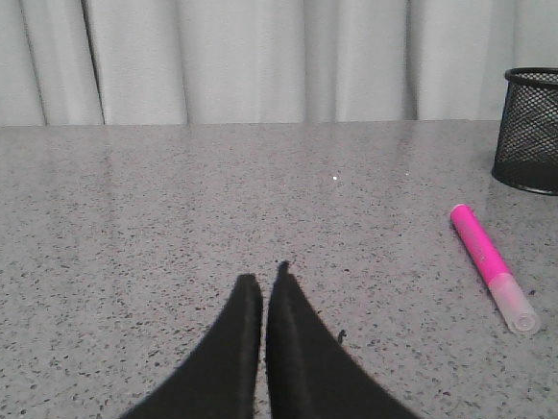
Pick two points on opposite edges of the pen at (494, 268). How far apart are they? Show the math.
Real size ≈ 1.5 cm
Edges: (482, 277), (504, 263)
Size in the image = √((504 − 482)² + (277 − 263)²) = 26 px
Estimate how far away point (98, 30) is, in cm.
56.1
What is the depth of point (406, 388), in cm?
21.3
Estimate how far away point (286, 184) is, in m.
0.432
